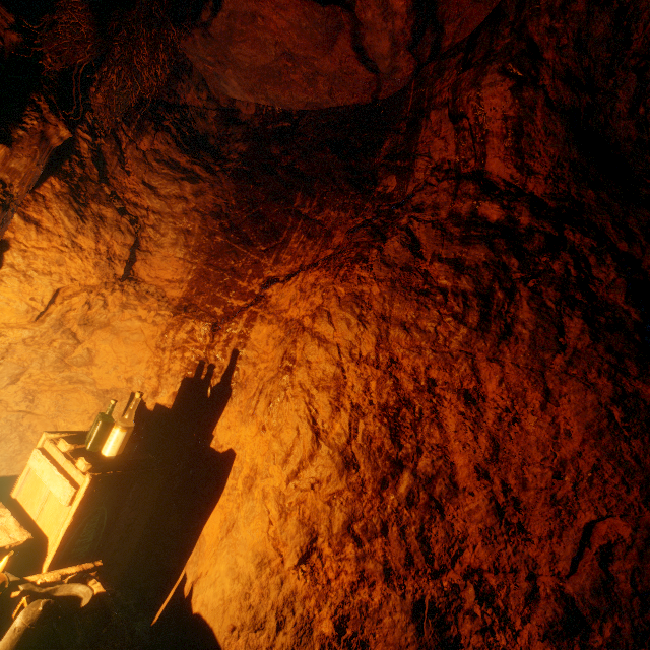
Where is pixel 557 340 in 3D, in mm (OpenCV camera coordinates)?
(1351, 92, 1893)

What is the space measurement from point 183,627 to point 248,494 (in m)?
0.81

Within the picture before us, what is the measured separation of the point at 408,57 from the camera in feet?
7.97

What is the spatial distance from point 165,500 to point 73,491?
1.01 m

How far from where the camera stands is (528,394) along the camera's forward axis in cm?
190

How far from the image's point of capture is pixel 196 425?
2.92m

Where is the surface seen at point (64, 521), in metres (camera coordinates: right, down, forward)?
(-1.53, 1.15, 1.91)

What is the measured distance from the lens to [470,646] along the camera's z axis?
1819 mm

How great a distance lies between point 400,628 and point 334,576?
440 millimetres

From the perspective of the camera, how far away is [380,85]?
2.76 m

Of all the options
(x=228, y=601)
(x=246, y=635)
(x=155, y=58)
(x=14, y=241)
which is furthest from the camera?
(x=14, y=241)

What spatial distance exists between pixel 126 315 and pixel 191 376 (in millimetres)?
929

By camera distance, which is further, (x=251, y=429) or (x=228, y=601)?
(x=251, y=429)

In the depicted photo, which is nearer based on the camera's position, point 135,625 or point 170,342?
point 135,625

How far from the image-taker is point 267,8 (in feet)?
8.18

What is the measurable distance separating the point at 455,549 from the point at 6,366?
3729 millimetres

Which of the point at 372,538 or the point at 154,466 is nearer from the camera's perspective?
the point at 372,538

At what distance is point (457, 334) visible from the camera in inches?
81.2

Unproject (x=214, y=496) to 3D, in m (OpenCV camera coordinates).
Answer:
(-0.88, 1.37, 2.61)

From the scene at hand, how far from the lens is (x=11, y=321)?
2584 mm

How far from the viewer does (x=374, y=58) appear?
2.52 m

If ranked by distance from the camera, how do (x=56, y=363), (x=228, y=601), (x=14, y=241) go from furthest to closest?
(x=56, y=363), (x=14, y=241), (x=228, y=601)

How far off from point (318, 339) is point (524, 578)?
1855 millimetres
